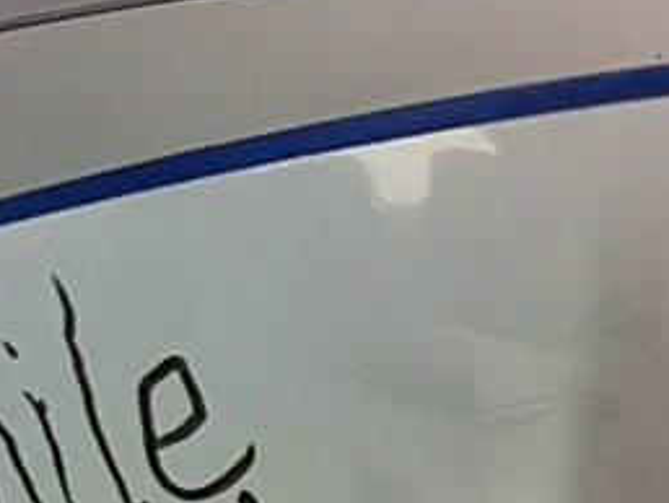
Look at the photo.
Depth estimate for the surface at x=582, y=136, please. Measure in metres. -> Roughly 0.155 m
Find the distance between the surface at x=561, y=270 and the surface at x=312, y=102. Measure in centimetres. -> Roughly 37.4 cm
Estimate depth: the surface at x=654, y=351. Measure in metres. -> Roughly 0.162 m
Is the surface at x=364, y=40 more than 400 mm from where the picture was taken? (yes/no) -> Yes
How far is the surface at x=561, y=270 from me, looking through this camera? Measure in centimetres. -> Roughly 16.2 cm
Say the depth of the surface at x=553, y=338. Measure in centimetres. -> Roughly 16.5 cm
